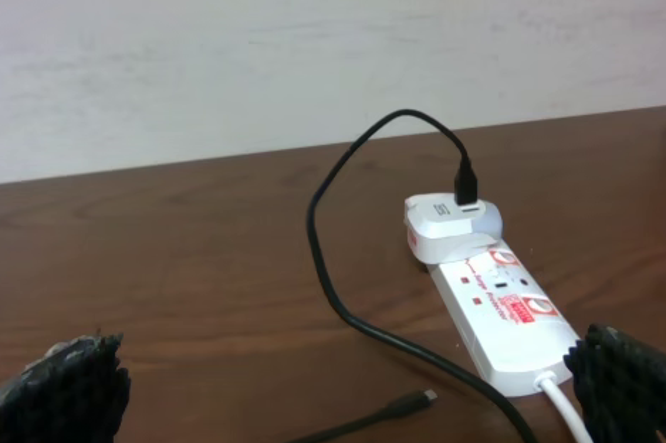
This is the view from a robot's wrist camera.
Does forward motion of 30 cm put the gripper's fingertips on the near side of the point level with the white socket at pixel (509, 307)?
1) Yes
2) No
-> 2
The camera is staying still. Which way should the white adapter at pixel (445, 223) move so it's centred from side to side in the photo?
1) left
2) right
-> 1
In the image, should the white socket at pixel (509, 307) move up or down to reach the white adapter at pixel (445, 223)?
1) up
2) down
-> 1
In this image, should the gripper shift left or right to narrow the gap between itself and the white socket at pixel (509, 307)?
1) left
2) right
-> 2
